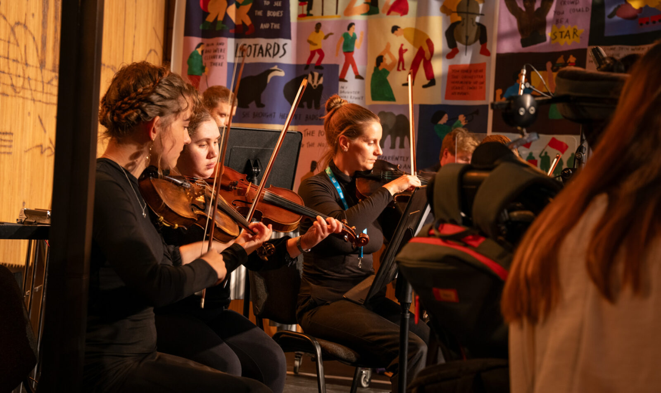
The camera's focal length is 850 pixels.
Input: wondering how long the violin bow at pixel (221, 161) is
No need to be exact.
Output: Approximately 2 feet.
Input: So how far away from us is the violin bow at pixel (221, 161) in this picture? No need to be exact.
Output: Somewhere near 7 feet.
